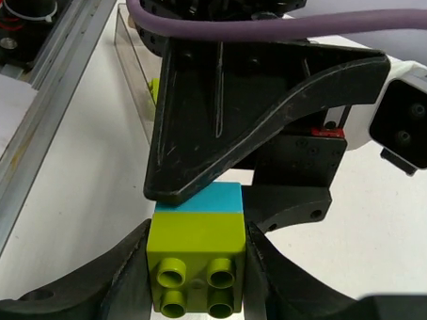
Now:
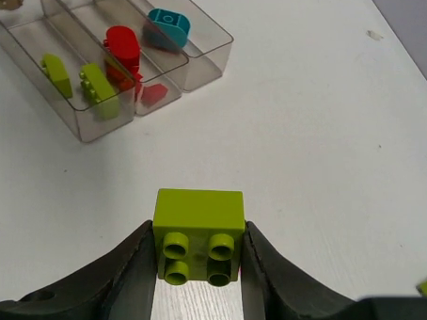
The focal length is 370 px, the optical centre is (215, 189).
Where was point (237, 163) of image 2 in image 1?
[291, 237]
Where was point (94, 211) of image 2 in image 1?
hidden
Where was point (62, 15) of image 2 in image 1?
hidden
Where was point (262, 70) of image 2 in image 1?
hidden
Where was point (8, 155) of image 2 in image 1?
[90, 154]
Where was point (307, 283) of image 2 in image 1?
on the gripper
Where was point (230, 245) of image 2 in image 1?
moved
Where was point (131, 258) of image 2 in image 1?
on the gripper
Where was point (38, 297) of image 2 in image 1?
on the gripper
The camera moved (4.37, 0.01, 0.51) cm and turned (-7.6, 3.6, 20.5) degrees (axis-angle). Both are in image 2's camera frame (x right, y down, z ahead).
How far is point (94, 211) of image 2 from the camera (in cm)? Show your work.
Same point in image 1: hidden, so can't triangulate
Depth by eye: about 39.8 cm
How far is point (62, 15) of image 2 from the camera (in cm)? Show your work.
Same point in image 1: hidden, so can't triangulate
Depth by eye: about 49.6 cm
